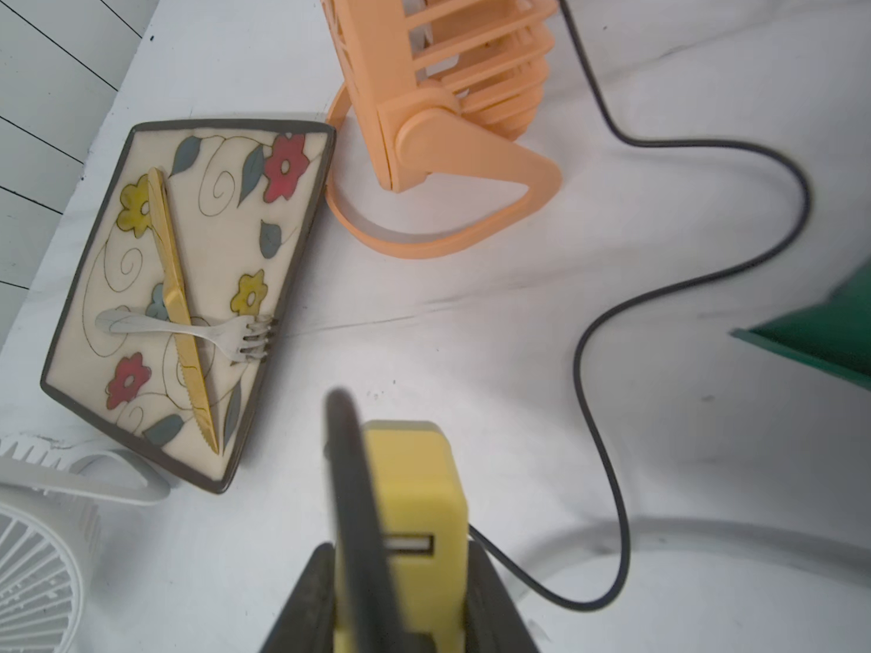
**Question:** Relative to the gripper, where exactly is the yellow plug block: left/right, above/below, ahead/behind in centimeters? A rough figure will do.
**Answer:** 0 centimetres to the right / 3 centimetres up / 1 centimetre back.

